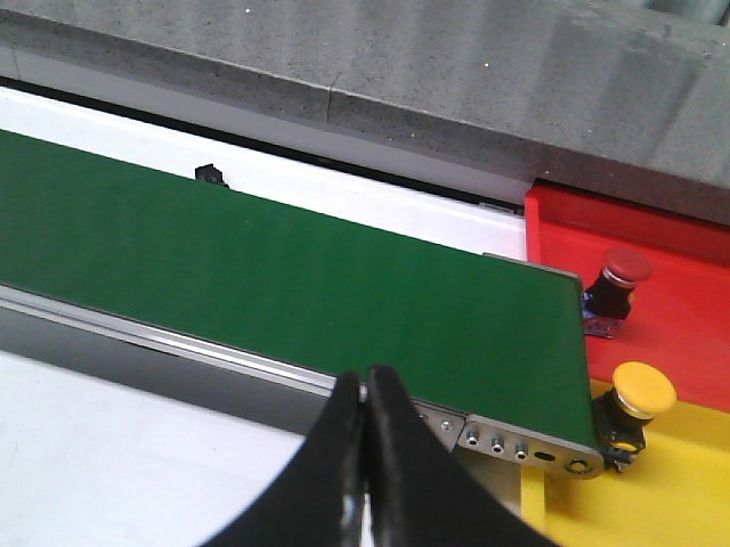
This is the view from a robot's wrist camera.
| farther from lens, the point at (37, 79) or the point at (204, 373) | The point at (37, 79) |
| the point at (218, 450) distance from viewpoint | 36 centimetres |
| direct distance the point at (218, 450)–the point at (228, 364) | 6 centimetres |
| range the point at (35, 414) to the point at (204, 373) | 11 centimetres |
